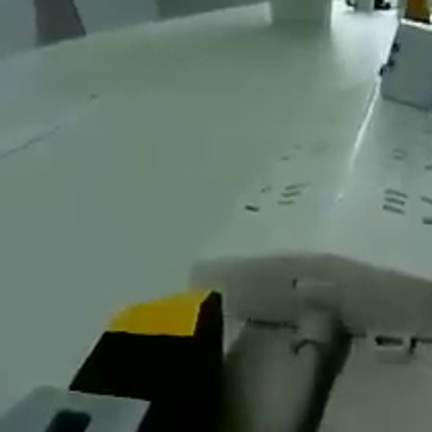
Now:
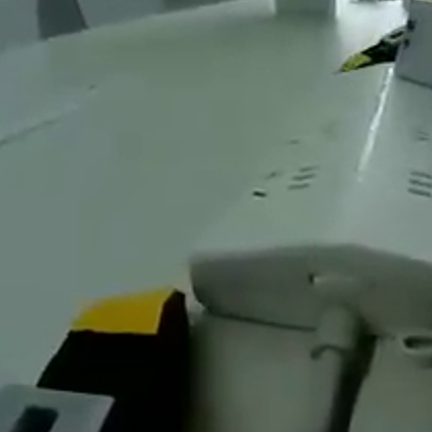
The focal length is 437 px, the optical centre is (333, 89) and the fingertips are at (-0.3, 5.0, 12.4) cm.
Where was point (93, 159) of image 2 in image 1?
[97, 168]
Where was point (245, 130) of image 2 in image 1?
[241, 141]
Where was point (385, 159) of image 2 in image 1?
[365, 177]
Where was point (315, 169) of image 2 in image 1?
[302, 186]
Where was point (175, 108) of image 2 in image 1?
[174, 118]
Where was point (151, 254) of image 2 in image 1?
[153, 264]
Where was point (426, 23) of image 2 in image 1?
[410, 46]
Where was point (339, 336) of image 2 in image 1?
[318, 334]
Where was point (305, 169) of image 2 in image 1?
[293, 186]
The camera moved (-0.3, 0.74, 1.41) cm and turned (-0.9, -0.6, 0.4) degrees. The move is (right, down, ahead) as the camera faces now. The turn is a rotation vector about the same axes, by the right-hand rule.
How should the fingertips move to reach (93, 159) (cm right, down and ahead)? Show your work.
Match in image 1: (97, 168)
Lens distortion: too large to triangulate
Estimated depth ≈ 22.2 cm
Right of the camera ≈ -13.8 cm
Down from the camera ≈ 4.0 cm
From the fingertips = (right, down, depth) - fingertips = (-13.8, 4.0, 22.2) - (-0.3, 5.0, 12.4) = (-13.5, -1.0, 9.8) cm
Is that point where the fingertips would close? no
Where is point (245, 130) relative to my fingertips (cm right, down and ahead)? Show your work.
Match in image 1: (241, 141)
Lens distortion: small
With the camera's turn undone = (241, 141) rotated by (0.9, 0.6, -0.4) degrees = (246, 135)
Shift in y = 135 - 130 = 5 px, too small to triangulate
Estimated depth ≈ 26.6 cm
Right of the camera = (x - centre x) × depth / focal length = (245 - 333) × 26.6 / 437 = -5.4 cm
Down from the camera = (y - centre y) × depth / focal length = (130 - 89) × 26.6 / 437 = 2.5 cm
From the fingertips = (right, down, depth) - fingertips = (-5.4, 2.5, 26.6) - (-0.3, 5.0, 12.4) = (-5.1, -2.5, 14.2) cm
Is that point where the fingertips would close? no
